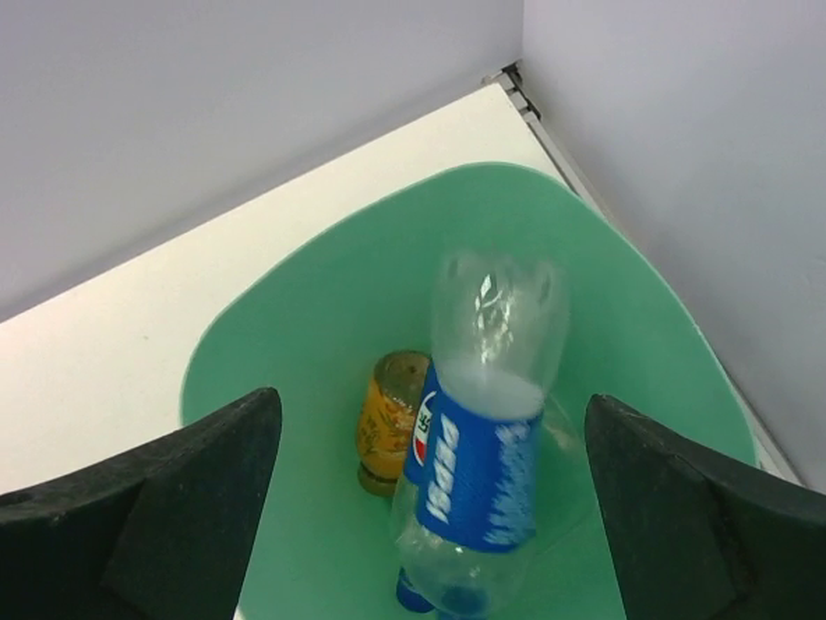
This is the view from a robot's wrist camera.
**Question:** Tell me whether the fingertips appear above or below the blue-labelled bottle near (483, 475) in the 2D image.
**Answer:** above

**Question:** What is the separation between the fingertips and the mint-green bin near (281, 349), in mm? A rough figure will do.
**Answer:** 167 mm

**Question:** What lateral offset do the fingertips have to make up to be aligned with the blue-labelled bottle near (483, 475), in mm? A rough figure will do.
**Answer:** 24 mm right

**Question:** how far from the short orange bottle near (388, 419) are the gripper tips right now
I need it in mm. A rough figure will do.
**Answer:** 232 mm

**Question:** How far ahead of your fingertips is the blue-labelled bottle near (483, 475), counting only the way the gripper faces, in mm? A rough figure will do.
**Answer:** 46 mm

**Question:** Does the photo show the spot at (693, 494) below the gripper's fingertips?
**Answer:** yes

